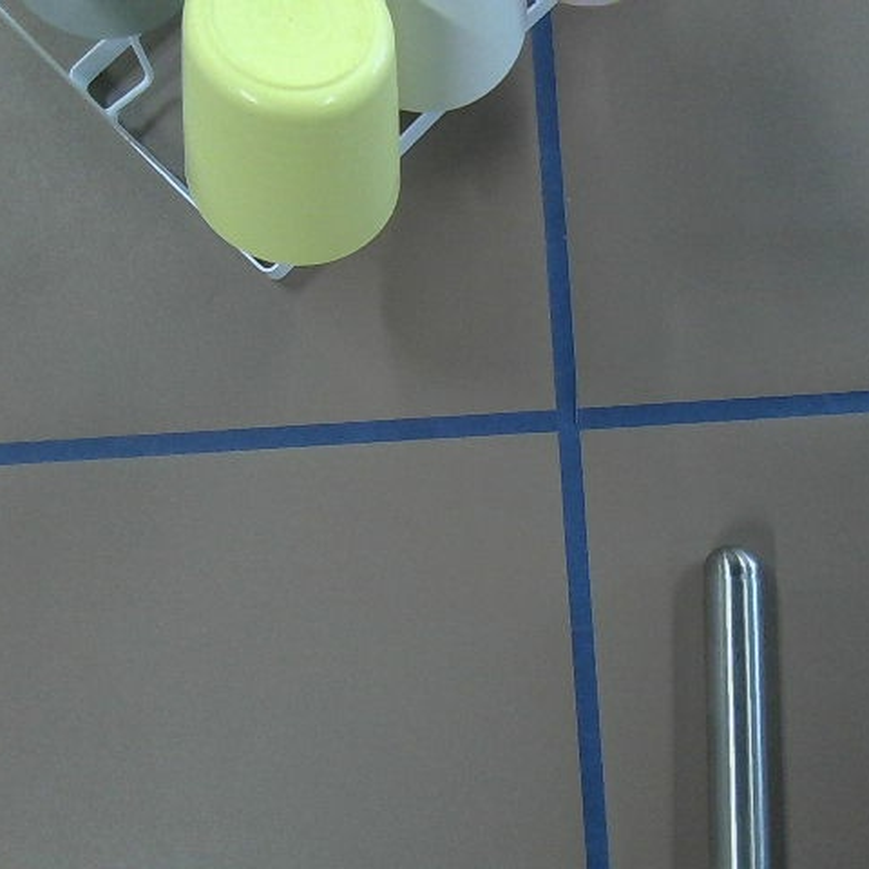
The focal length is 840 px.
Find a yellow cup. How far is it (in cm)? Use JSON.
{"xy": [288, 80], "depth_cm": 22.7}
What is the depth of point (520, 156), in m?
0.386
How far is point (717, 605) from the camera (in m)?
0.363
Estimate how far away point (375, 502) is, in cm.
37.7
